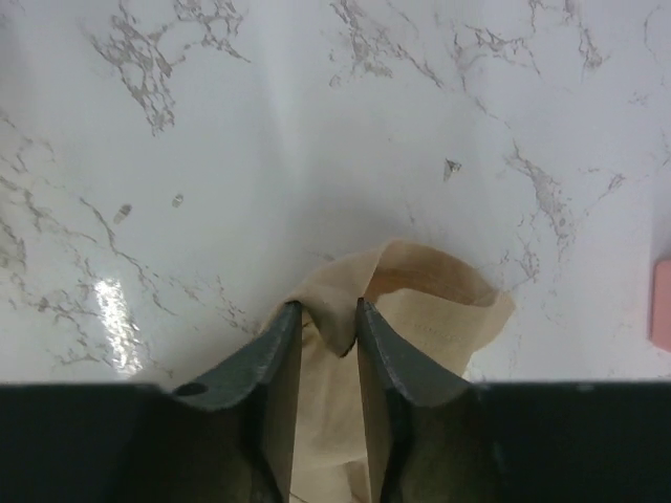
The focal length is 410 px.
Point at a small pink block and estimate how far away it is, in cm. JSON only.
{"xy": [661, 320], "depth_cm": 26.2}
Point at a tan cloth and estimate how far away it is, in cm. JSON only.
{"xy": [427, 306], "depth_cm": 19.7}
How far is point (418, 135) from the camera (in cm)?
21.9
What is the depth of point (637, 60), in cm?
23.8
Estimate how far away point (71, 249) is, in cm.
19.3
